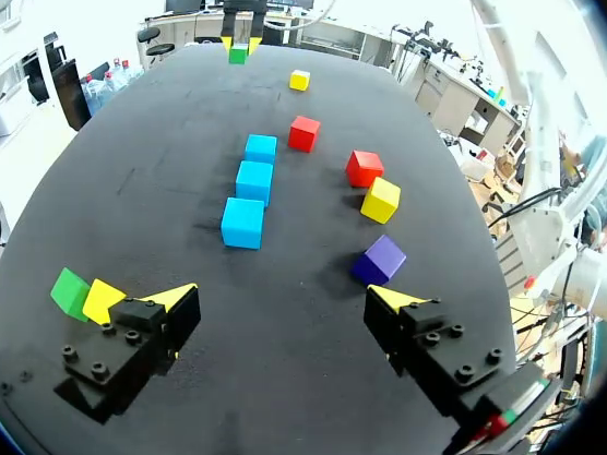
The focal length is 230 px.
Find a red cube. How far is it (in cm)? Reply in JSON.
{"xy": [364, 167], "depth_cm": 23.1}
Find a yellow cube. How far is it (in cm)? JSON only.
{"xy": [381, 202], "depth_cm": 20.7}
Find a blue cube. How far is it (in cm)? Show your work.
Position in the image: (242, 218)
Opposite edges: (240, 246), (244, 199)
Apparent size = √((244 − 240)² + (246 − 199)²) = 47 px
Actual size ≈ 3.8 cm
Distance = focal length × actual size ÷ apparent size = 230 × 3.8 ÷ 47 = 18.6 cm
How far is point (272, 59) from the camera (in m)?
0.512
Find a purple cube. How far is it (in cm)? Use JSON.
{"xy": [381, 262], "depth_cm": 16.4}
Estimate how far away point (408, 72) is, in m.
1.799
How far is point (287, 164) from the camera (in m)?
0.263
